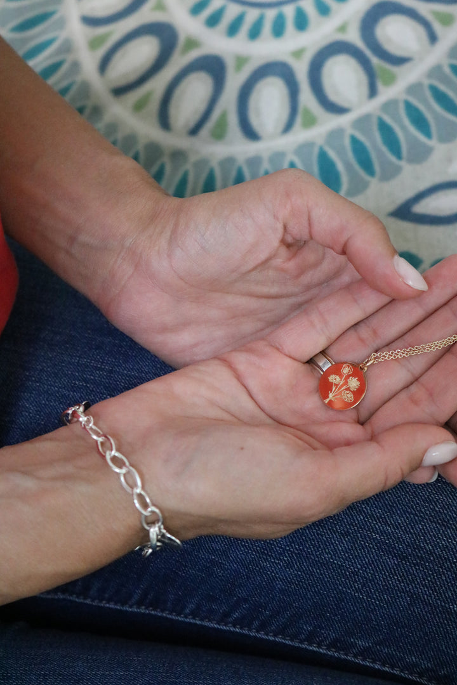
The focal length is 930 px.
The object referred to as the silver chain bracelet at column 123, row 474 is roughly 2 inches long.
